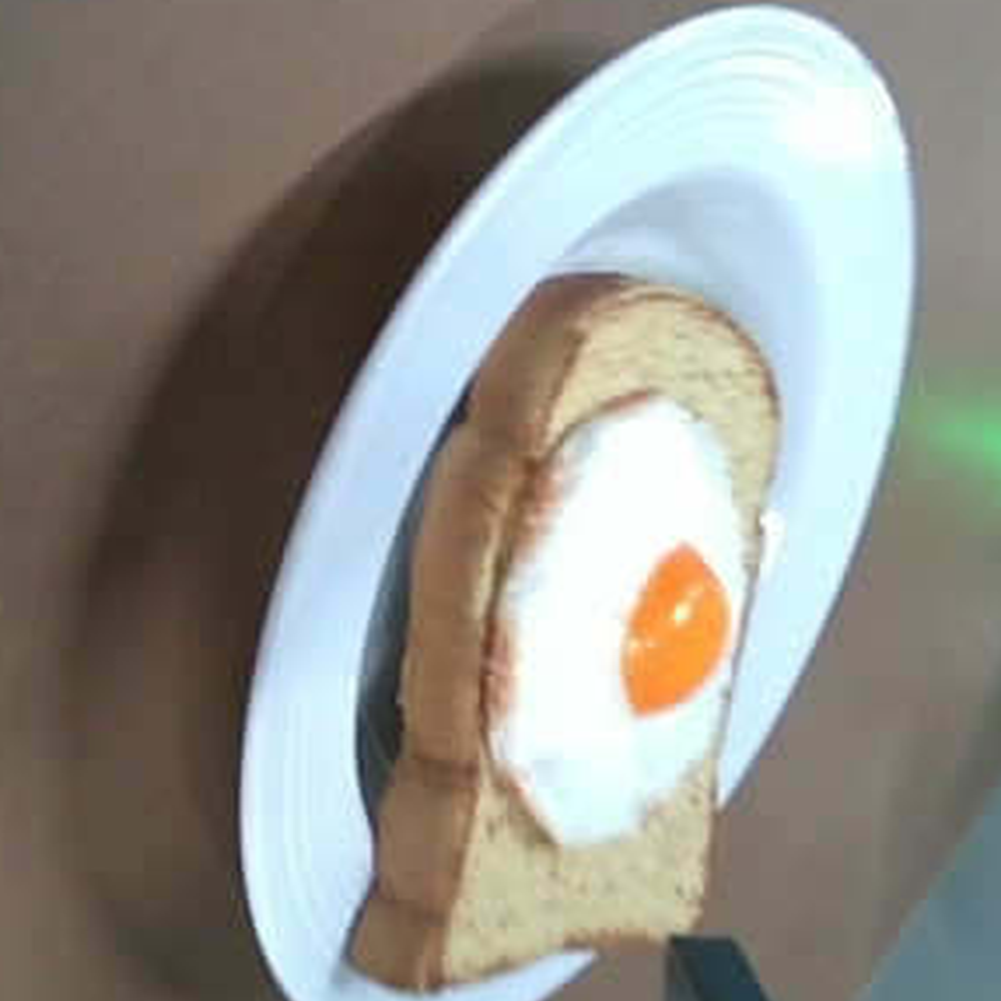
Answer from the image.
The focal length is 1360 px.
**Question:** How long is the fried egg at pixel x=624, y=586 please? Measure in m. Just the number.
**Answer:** 0.089

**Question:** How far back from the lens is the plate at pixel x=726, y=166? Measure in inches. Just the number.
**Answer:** 10.0

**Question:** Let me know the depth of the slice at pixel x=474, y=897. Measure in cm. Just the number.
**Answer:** 24.7

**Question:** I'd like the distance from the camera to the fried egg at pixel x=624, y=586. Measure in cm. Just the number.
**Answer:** 25.5

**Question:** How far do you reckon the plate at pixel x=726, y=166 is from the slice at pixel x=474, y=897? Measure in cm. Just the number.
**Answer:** 14.3

